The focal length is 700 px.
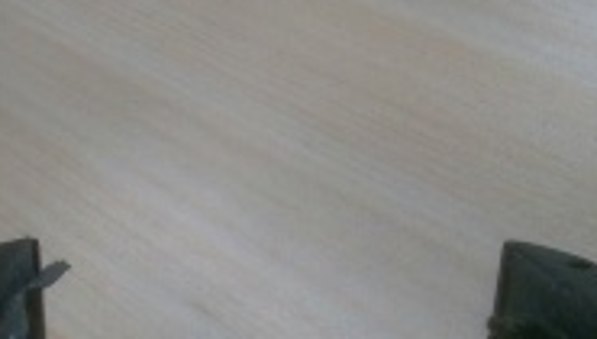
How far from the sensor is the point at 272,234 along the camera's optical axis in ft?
0.508

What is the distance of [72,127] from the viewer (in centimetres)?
17.7

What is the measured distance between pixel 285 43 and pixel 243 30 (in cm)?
1.3

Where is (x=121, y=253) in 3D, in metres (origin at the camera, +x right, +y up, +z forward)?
(-0.040, -0.019, 0.154)

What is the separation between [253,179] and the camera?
0.538 ft

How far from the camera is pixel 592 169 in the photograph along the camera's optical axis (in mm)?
160

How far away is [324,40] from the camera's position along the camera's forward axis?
0.189 metres

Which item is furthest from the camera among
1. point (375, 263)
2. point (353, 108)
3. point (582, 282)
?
point (353, 108)

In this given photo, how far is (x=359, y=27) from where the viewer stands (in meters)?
0.191

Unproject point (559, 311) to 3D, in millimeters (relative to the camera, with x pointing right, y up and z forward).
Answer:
(30, -16, 84)

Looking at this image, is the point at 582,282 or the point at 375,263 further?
the point at 375,263

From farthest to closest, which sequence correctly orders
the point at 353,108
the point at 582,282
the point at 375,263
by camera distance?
the point at 353,108, the point at 375,263, the point at 582,282

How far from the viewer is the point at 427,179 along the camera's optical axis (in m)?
0.161

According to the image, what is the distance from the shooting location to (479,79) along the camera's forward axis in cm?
17.8

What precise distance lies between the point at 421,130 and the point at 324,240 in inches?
1.45

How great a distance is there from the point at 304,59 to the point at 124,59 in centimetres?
4.9

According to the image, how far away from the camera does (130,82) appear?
0.607 ft

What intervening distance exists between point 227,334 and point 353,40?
86mm

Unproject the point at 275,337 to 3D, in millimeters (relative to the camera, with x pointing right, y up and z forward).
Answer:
(-5, -34, 140)

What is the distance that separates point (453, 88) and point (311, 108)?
0.034m

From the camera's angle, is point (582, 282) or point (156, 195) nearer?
point (582, 282)

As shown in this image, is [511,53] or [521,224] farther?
[511,53]

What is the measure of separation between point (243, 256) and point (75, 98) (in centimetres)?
6.8
